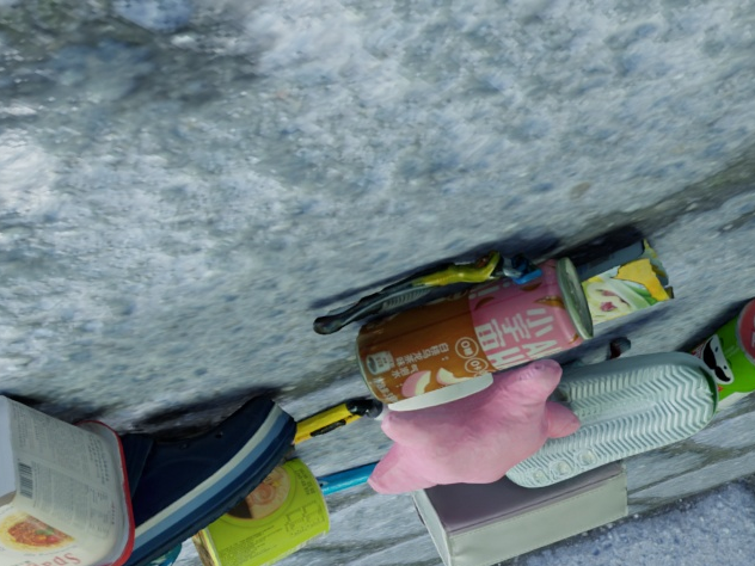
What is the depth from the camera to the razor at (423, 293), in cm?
68.1
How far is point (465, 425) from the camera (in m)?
0.931
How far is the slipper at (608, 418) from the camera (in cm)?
101.0
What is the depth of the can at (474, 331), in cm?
71.8
